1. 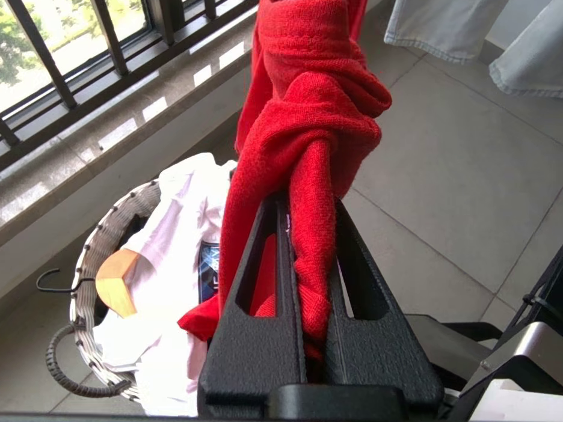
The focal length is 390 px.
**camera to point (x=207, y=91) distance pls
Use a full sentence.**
Looking through the camera, point (x=207, y=91) is about 0.927m away.

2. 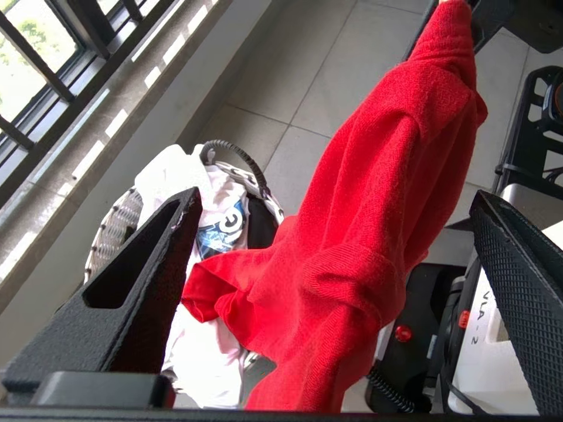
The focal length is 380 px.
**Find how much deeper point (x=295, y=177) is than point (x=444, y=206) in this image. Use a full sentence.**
Relative to point (x=444, y=206), point (x=295, y=177) is further back by 0.959m.

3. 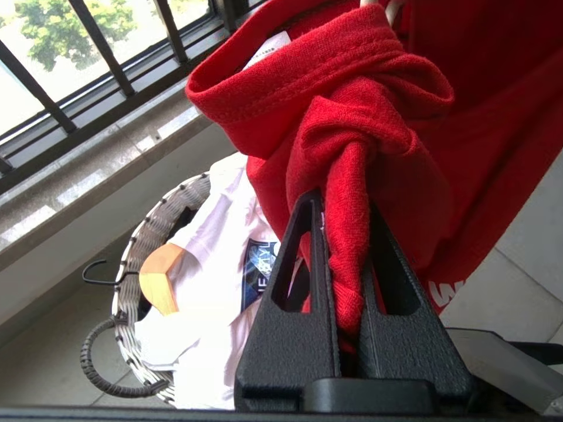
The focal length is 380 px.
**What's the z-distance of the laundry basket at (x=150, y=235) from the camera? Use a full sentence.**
The camera is separated from the laundry basket at (x=150, y=235) by 0.658m.

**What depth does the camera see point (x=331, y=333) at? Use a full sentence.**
Looking through the camera, point (x=331, y=333) is about 0.074m away.

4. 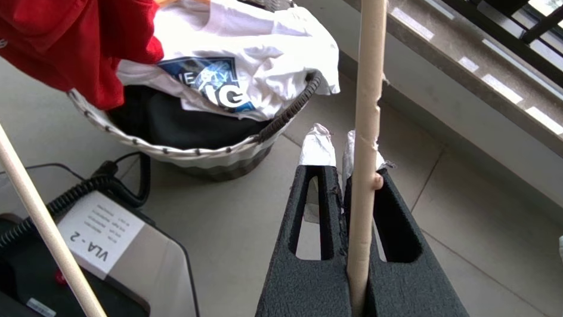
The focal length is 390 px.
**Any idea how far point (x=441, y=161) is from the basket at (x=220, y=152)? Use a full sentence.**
distance from point (x=441, y=161) to the basket at (x=220, y=152) is roughly 0.680m

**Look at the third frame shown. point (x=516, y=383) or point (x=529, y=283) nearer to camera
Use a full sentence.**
Of point (x=516, y=383) and point (x=529, y=283), the camera is closer to point (x=516, y=383).

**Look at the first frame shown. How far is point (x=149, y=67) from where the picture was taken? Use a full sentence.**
Relative to the camera, point (x=149, y=67) sits at a depth of 0.845m.

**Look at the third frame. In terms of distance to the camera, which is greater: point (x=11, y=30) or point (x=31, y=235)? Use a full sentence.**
For point (x=11, y=30) versus point (x=31, y=235), the deeper object is point (x=31, y=235).

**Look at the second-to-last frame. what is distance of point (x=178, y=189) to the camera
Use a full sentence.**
Point (x=178, y=189) sits 0.656m from the camera.

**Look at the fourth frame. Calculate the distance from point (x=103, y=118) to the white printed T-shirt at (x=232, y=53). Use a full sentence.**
Between point (x=103, y=118) and the white printed T-shirt at (x=232, y=53), the distance is 0.214m.

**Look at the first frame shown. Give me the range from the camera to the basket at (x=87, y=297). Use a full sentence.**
In camera coordinates, the basket at (x=87, y=297) has a depth of 0.622m.

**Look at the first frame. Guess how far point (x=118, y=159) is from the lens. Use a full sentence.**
Point (x=118, y=159) sits 0.826m from the camera.

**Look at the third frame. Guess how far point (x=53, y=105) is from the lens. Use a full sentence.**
Point (x=53, y=105) is at a depth of 0.669m.

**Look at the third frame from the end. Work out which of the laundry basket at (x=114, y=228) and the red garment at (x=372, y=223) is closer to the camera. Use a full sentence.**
Of the laundry basket at (x=114, y=228) and the red garment at (x=372, y=223), the camera is closer to the red garment.

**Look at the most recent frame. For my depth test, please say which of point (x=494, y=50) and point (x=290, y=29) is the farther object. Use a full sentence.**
Out of point (x=494, y=50) and point (x=290, y=29), the one further from the camera is point (x=494, y=50).

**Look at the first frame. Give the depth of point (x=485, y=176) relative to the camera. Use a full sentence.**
The range from the camera to point (x=485, y=176) is 1.195m.

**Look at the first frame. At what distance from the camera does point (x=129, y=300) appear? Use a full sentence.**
Point (x=129, y=300) is at a depth of 0.597m.

